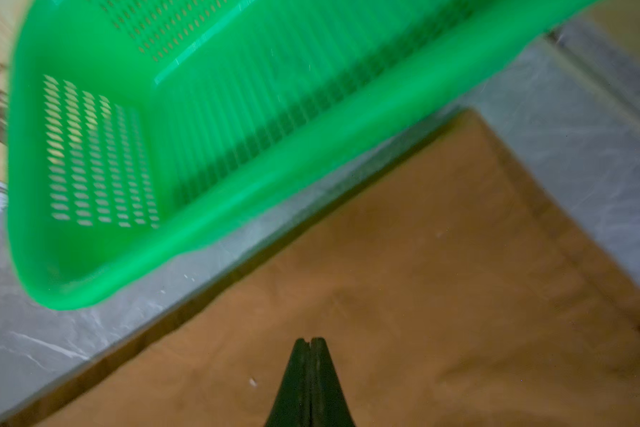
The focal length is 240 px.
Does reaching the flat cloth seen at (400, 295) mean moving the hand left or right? right
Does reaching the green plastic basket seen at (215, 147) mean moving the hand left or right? left
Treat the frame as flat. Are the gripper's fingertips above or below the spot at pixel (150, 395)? Above.
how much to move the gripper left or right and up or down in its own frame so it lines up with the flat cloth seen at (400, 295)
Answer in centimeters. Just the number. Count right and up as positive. (6.4, -3.1)
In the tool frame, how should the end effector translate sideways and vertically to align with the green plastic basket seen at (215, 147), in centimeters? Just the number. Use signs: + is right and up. (-8.5, 4.0)
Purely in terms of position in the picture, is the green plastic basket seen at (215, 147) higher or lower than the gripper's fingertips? Higher.
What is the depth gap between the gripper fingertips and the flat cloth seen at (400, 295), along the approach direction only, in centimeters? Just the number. 6.1
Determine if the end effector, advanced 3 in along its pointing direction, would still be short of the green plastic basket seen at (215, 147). Yes.
